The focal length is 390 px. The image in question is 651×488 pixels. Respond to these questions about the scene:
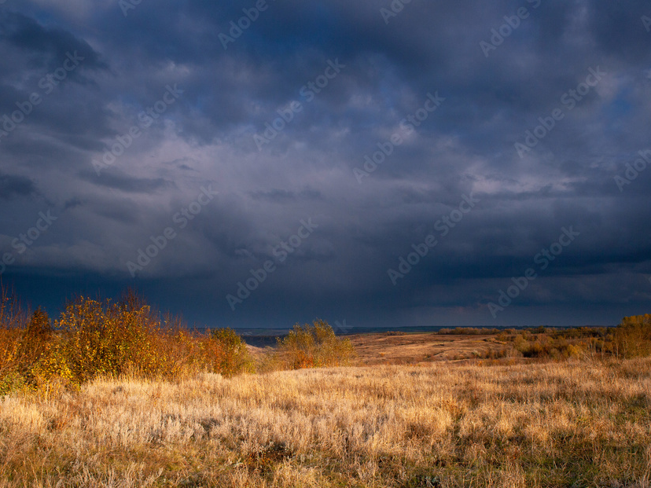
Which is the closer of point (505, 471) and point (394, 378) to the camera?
point (505, 471)

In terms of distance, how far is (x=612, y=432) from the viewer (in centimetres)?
691

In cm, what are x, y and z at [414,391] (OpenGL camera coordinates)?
(308, -509, -1323)

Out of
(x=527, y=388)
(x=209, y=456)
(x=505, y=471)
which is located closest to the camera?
(x=505, y=471)

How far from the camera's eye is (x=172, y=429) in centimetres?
754

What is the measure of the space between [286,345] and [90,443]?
193 feet

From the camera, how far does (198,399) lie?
456 inches

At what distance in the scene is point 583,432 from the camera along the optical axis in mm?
7026

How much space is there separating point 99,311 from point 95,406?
817 centimetres

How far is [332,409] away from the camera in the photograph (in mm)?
9878

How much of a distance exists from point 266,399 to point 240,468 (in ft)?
20.2

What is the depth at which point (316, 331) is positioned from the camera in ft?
222

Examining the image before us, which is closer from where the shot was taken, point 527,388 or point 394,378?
point 527,388

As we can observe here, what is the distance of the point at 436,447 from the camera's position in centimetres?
661

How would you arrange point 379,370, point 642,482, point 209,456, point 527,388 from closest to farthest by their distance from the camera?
point 642,482, point 209,456, point 527,388, point 379,370

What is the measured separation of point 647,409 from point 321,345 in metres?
58.8

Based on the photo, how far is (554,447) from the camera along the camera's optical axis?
254 inches

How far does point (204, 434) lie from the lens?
7663mm

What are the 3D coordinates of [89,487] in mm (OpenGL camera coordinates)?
(-2916, -3031, -4988)

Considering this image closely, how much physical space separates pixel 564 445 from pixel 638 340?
32409 mm

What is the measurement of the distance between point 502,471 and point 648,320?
230ft

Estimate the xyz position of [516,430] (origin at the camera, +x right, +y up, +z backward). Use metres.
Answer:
(3.79, -3.69, -7.52)

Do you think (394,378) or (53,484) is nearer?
(53,484)
